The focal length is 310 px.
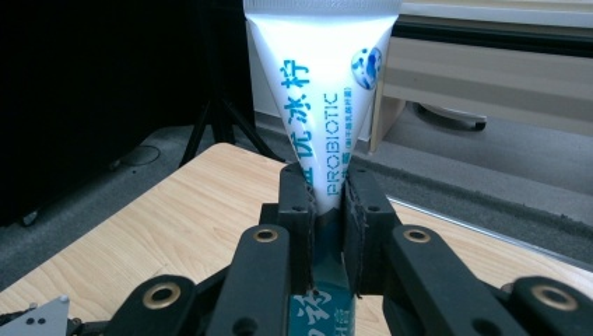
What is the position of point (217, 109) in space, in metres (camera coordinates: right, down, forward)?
(-0.403, -0.296, 1.560)

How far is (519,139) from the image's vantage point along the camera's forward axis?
5.318 feet

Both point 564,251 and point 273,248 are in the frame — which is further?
point 564,251

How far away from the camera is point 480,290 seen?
5.3cm

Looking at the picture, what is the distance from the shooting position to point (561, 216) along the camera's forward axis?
1.203 m

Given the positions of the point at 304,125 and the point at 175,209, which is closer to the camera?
the point at 304,125

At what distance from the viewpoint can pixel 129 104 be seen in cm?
144.9

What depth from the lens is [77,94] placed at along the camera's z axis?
1.241 metres

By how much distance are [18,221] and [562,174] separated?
2.435 metres

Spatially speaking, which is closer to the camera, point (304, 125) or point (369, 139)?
point (304, 125)

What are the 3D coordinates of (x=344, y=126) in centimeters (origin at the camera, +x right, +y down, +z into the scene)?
(1.3, -1.1, 8.3)

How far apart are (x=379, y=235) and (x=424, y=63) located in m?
1.348

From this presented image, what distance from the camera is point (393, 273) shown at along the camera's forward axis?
7.1cm

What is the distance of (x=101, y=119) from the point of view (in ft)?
4.470

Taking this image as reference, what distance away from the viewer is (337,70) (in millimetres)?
77

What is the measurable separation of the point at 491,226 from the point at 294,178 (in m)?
1.356

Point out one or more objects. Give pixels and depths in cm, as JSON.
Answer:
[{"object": "tube", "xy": [322, 91], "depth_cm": 7.9}]

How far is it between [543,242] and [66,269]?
142.4 centimetres
